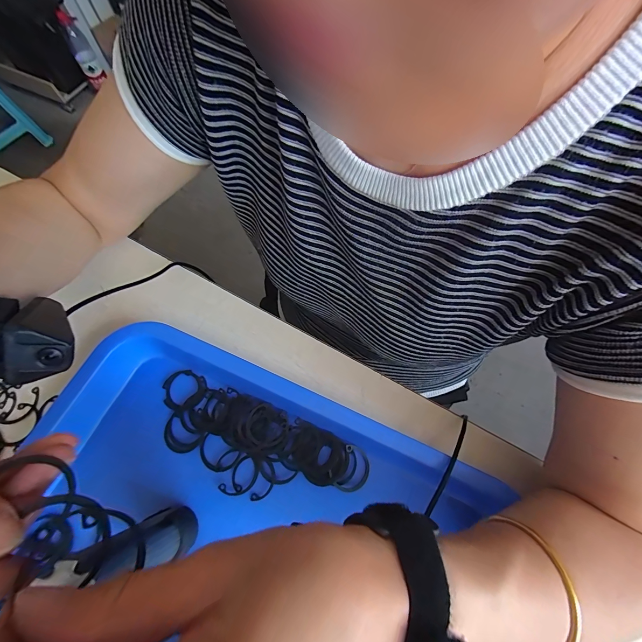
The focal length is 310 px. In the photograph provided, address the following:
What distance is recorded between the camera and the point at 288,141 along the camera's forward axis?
0.614ft

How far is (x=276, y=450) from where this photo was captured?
26.6 centimetres

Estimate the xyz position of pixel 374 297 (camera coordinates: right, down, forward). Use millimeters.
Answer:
(41, -18, 235)

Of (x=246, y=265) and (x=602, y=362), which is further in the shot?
(x=246, y=265)

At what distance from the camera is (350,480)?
26.3 centimetres

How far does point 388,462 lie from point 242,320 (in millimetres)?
191

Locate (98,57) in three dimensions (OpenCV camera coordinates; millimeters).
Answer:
(-1024, -1209, 1425)

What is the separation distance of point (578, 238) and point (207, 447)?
0.963 ft

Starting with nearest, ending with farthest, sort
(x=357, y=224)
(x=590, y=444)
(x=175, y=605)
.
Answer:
(x=175, y=605) → (x=357, y=224) → (x=590, y=444)

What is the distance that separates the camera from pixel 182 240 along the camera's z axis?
1016 mm

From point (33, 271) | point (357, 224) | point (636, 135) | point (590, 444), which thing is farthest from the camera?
point (33, 271)

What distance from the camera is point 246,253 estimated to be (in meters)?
1.233

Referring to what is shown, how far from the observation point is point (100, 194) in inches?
10.37

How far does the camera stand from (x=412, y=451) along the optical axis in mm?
258

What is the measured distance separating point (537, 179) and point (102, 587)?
0.737 ft

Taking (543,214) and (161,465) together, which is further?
(161,465)

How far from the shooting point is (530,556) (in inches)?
6.18

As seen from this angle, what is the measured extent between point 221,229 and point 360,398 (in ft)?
3.235

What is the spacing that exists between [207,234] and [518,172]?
107.9 cm

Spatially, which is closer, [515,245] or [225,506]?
[515,245]

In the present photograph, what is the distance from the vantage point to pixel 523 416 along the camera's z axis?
3.438ft

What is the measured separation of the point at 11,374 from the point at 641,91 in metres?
0.308

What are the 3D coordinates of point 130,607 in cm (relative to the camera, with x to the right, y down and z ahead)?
(-5.7, 8.6, 9.3)
